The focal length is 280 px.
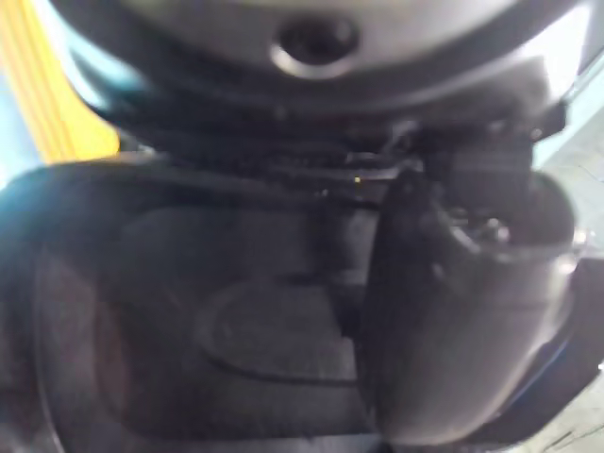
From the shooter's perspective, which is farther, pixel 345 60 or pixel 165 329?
pixel 165 329

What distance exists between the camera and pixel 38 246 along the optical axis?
0.233ft

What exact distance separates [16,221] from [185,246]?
39 millimetres

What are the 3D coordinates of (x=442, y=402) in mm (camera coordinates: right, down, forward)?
(29, 37, 65)

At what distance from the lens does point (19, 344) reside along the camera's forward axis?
0.223 feet

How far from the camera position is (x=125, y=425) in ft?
0.289

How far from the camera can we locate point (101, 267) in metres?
0.081

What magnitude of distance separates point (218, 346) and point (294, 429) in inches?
1.73

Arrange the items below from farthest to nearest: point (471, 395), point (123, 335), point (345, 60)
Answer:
1. point (123, 335)
2. point (471, 395)
3. point (345, 60)

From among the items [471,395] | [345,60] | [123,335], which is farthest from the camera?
[123,335]

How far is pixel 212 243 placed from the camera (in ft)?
0.281

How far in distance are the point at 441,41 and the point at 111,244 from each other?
0.299 ft

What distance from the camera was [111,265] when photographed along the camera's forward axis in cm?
8.2

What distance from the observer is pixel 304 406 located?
105 millimetres

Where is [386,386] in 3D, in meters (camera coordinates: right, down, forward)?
(0.018, 0.037, 0.072)

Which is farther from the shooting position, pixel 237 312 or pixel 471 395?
pixel 237 312

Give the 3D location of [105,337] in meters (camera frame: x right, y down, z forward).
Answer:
(-0.062, 0.028, 0.083)

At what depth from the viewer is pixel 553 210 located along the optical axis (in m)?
0.050

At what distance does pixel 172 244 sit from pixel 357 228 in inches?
2.23

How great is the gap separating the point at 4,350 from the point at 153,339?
1.31 inches

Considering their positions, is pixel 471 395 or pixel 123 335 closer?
pixel 471 395

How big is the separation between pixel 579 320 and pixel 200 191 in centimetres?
19.8

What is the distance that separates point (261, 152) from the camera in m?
0.060
